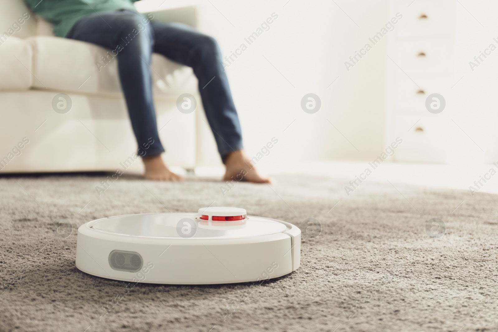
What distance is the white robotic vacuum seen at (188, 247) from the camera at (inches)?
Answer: 44.7 in
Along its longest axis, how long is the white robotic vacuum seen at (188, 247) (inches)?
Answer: 14.4 in
